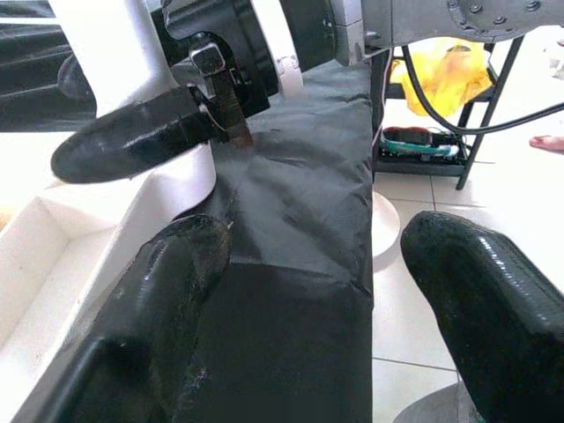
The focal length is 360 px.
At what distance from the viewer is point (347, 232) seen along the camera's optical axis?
0.606 feet

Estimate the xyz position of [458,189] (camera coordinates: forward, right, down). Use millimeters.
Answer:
(926, 445, -62)

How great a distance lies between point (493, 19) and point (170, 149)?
0.141 m

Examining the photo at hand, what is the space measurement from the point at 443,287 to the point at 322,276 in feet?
0.290

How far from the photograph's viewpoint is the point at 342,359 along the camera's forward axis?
13.8 centimetres

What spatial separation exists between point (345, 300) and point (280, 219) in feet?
0.192

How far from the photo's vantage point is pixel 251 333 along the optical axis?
0.487 feet

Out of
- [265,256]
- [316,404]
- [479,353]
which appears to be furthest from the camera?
[265,256]

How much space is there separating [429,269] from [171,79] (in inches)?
4.99

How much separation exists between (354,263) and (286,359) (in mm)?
55

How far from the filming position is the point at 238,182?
0.726ft

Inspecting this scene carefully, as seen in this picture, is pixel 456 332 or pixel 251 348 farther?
pixel 251 348

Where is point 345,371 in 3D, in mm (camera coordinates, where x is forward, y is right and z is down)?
(135, 23, 60)

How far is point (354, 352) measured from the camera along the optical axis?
0.140 m

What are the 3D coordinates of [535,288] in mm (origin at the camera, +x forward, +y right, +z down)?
(61, 42, 13)

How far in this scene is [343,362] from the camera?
138 millimetres

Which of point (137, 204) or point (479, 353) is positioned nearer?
point (479, 353)

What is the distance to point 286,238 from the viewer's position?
0.603 ft

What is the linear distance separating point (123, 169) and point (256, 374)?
0.096 meters

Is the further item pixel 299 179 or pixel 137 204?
pixel 299 179

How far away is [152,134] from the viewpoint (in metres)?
0.136

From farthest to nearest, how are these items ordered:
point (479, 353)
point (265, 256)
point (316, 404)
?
point (265, 256)
point (316, 404)
point (479, 353)

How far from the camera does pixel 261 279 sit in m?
0.167
